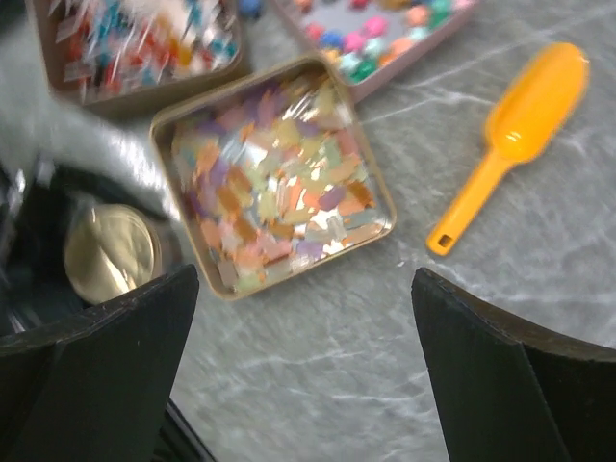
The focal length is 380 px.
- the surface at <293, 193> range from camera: 38.9 cm
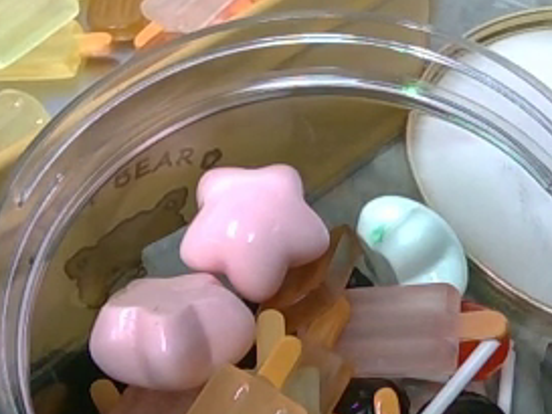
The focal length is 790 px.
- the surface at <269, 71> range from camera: 13.6 cm
